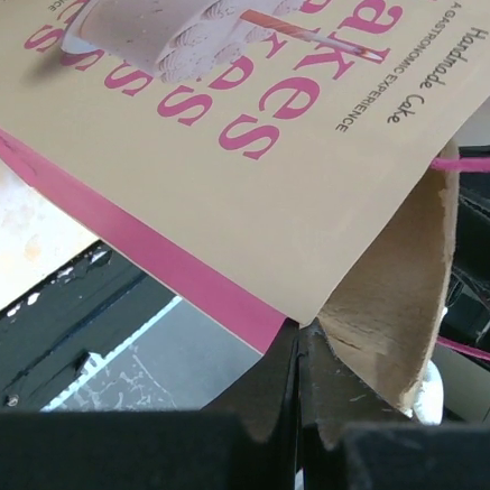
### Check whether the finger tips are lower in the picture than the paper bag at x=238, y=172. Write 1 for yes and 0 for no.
1

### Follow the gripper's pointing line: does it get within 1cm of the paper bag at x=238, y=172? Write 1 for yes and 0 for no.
0

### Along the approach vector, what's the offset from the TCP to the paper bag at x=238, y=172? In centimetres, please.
4

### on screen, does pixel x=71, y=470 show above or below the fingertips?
below

